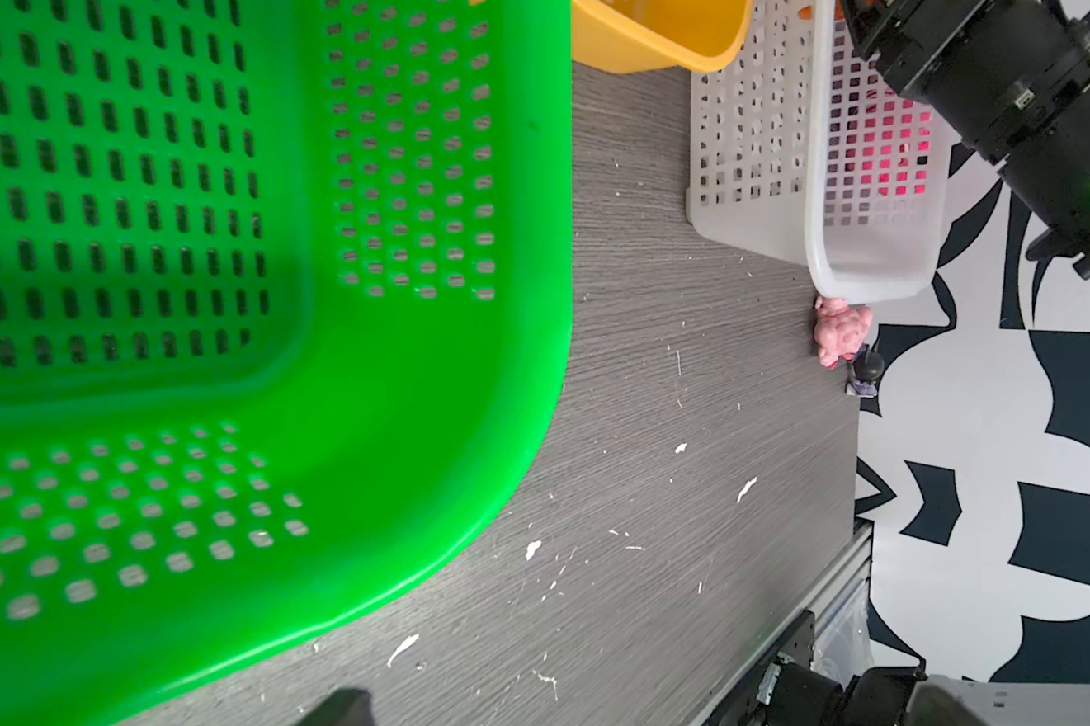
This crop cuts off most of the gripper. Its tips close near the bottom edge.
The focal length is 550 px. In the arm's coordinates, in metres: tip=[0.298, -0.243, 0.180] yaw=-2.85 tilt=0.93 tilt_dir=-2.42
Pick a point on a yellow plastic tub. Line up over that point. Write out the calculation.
Yellow plastic tub: at (708, 10)
Going straight down, the gripper lands at: (280, 524)
Offset right in the picture ~ 0.184 m
Offset up in the picture ~ 0.210 m
Picture right, in the arm's axes = (cos(yaw), sin(yaw)) = (cos(-2.85), sin(-2.85)) = (-0.958, -0.287)
Picture up, in the arm's axes = (-sin(yaw), cos(yaw)) = (0.287, -0.958)
Move = offset right * picture right + offset up * picture up = 0.184 * (-0.958, -0.287) + 0.210 * (0.287, -0.958) = (-0.116, -0.254) m
Goal = tip + move = (0.298, -0.243) + (-0.116, -0.254) = (0.182, -0.497) m
Distance to move = sqrt((-0.116)**2 + (-0.254)**2) = 0.279 m
Lined up before moving (within 0.02 m)? 0.279 >= 0.02, so no
